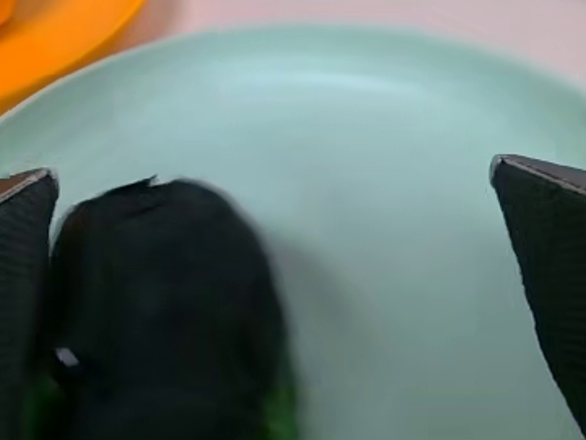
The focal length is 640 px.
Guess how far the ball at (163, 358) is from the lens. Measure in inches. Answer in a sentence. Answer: The camera is 4.0 in from the ball at (163, 358).
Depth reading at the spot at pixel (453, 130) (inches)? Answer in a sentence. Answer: It's 7.5 in away.
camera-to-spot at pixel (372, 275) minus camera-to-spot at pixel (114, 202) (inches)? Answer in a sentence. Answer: The gap is 1.5 in.
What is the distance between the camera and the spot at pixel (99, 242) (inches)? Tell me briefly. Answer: 4.3 in.
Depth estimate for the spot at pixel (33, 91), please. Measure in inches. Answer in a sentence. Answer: I'd say 7.7 in.
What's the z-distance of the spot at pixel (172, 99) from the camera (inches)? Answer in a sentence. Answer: It's roughly 8.1 in from the lens.
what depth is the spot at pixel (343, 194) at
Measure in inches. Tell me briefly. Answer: 7.0 in or so.
